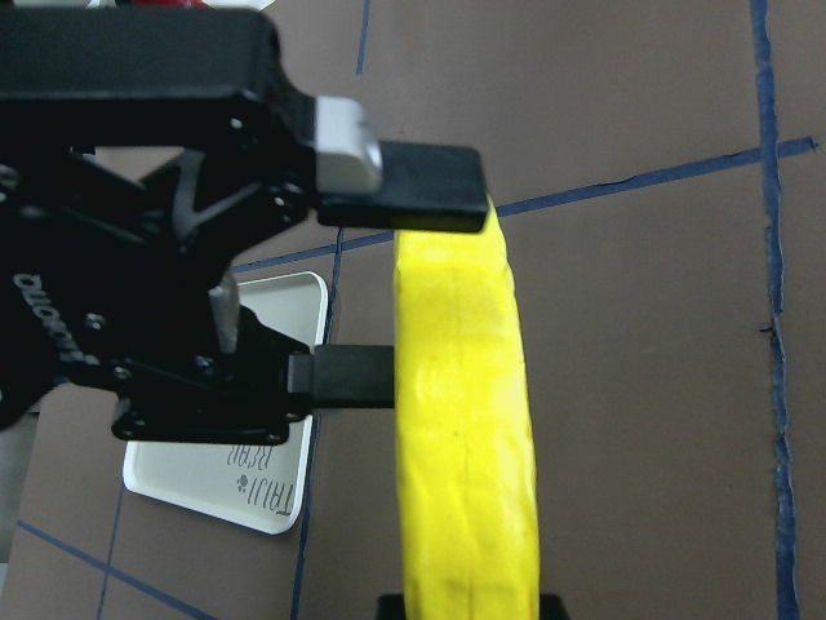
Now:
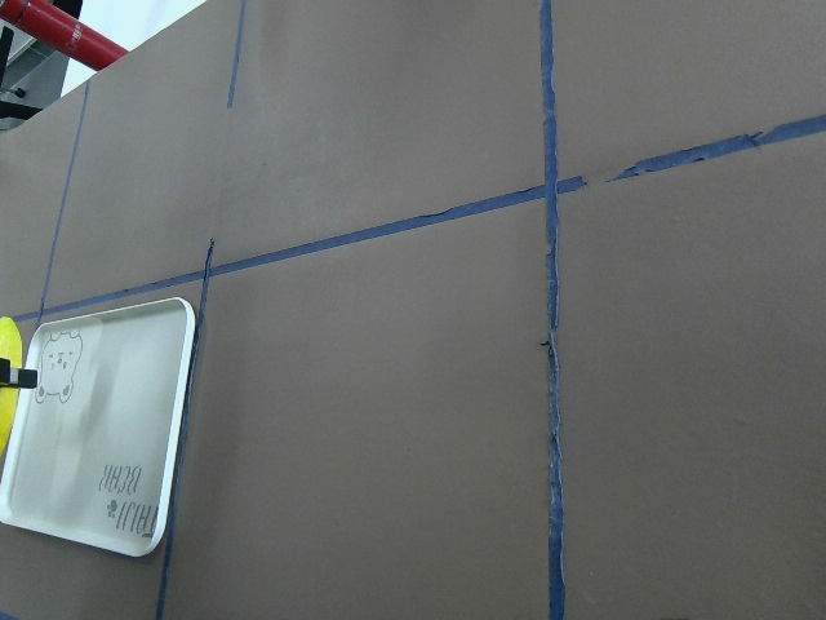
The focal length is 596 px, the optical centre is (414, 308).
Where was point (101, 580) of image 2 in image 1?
[232, 554]
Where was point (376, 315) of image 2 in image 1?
[542, 294]
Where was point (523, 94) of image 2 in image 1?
[727, 45]
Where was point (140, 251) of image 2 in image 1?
hidden
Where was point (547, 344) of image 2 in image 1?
[770, 330]
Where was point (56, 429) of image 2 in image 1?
hidden
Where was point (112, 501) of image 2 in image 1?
[242, 476]
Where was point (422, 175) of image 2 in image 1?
[597, 139]
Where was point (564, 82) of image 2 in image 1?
[784, 28]
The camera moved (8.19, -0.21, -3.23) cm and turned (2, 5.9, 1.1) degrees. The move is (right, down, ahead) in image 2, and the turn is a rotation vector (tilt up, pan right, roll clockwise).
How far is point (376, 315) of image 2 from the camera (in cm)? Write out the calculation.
Same point in image 1: (542, 294)
Lens distortion: small
With the camera's turn undone = (542, 294) rotated by (-2, -5.9, -1.1) degrees = (479, 313)
Shift in x = 479 - 376 = 103 px
Pixels from centre = 479 - 414 = 65 px
Depth = (focal length * move right - pixels from centre * move ahead) / shift = (596 * 8.19 - 65 * (-3.23)) / 103 = (4881.24 - (-209.95)) / 103 = 5091.19 / 103 = 49.4 cm
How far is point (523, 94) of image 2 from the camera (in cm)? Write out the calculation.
Same point in image 1: (727, 45)
Lens distortion: small
With the camera's turn undone = (727, 45) rotated by (-2, -5.9, -1.1) degrees = (644, 76)
Shift in x = 644 - 523 = 121 px
Pixels from centre = 644 - 414 = 230 px
Depth = (focal length * move right - pixels from centre * move ahead) / shift = (596 * 8.19 - 230 * (-3.23)) / 121 = (4881.24 - (-742.9)) / 121 = 5624.14 / 121 = 46.5 cm
